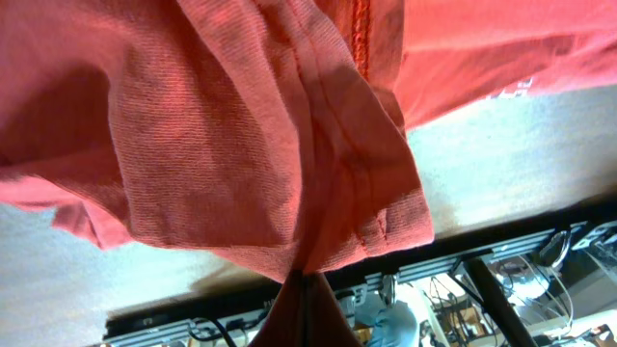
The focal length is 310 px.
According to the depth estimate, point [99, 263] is 26 cm from the camera.
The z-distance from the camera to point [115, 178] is 15 cm.
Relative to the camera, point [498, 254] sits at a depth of 40 cm.
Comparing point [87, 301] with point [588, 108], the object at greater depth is point [87, 301].
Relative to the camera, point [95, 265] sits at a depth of 27 cm.
